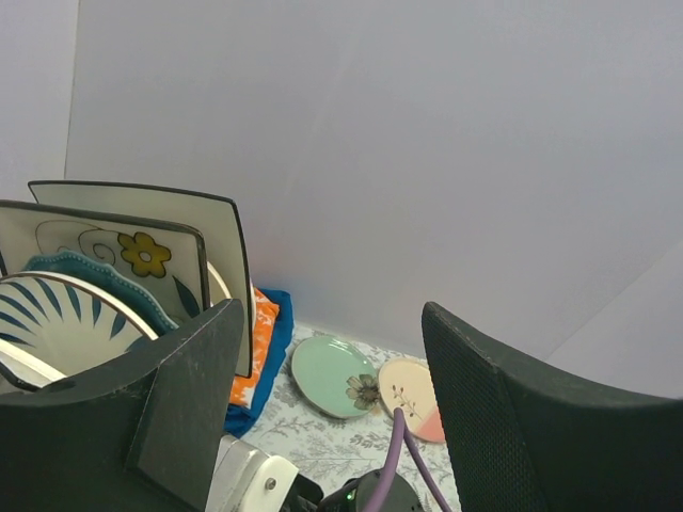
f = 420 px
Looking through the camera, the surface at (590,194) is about thirty-two inches away.
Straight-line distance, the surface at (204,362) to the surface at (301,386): twenty-eight inches.
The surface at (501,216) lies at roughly thirty-three inches from the camera.
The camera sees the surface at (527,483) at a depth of three inches.
